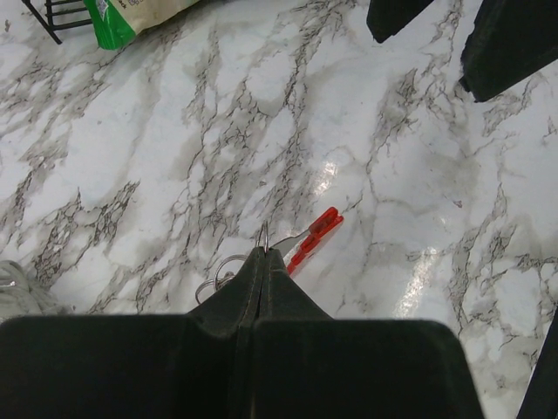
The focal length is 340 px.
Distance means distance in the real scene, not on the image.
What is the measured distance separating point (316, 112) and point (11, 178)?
306 millimetres

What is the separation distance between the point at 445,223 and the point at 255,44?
0.888 feet

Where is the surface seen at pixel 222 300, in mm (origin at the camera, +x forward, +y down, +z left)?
(89, 23, 15)

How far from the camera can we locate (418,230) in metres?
0.309

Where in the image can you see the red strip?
(316, 234)

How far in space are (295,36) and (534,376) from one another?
0.392 meters

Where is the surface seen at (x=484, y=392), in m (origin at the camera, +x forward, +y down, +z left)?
(0.268, 0.142, -0.161)

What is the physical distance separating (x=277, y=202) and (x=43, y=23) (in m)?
0.307

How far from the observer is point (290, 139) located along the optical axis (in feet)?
1.107

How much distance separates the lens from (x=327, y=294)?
29.2 centimetres

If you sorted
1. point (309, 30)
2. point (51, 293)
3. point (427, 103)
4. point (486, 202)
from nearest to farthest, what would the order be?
point (51, 293) < point (486, 202) < point (427, 103) < point (309, 30)

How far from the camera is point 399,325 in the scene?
0.033 metres

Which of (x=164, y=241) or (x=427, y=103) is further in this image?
(x=427, y=103)

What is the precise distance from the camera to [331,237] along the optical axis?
30.7 cm

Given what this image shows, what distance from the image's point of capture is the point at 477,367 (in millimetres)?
274

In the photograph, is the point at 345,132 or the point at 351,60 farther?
the point at 351,60

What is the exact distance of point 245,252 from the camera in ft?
0.995

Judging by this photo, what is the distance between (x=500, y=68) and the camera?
0.085 m
